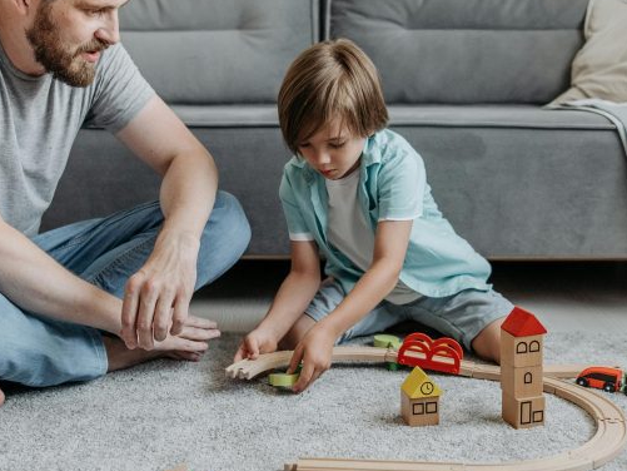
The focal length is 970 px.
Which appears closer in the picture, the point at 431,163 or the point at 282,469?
the point at 282,469

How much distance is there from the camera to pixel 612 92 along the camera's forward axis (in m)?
2.35

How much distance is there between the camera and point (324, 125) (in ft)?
4.78

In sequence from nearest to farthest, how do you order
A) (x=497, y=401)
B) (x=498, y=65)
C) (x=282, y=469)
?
(x=282, y=469) → (x=497, y=401) → (x=498, y=65)

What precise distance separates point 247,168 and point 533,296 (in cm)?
69

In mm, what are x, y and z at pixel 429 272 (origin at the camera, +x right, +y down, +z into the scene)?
(199, 63, 1673)

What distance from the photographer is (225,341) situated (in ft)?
5.66

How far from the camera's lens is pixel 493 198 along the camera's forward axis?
1.94 metres

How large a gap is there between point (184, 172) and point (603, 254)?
90 centimetres

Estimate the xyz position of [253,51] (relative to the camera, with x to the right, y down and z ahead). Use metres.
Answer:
(-0.16, -0.48, 2.53)

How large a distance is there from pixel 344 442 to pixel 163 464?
8.9 inches

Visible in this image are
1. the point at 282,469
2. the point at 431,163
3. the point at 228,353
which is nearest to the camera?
the point at 282,469

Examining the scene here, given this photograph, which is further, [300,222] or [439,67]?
[439,67]

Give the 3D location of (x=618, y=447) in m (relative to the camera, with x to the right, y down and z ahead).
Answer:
(0.36, 0.25, 1.17)

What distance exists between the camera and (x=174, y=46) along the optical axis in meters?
2.51

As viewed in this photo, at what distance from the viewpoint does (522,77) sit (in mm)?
2542

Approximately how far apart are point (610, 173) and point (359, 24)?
0.92m

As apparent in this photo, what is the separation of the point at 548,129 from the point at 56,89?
0.98 m

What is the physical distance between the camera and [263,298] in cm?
211

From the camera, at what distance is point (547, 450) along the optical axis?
120 centimetres

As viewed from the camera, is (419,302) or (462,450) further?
(419,302)

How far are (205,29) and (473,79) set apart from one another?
72 cm

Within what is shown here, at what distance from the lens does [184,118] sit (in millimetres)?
1983
